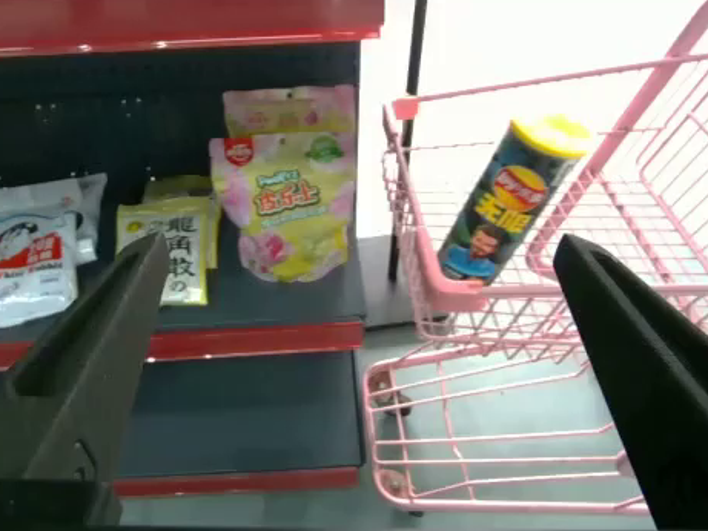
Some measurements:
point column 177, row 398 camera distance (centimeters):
96.2
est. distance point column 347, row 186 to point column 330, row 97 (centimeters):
13.4
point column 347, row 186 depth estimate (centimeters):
60.2
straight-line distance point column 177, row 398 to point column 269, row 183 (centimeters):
57.3
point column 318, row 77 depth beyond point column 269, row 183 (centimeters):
11.0
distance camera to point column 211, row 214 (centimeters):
72.6
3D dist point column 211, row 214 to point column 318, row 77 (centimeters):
24.6
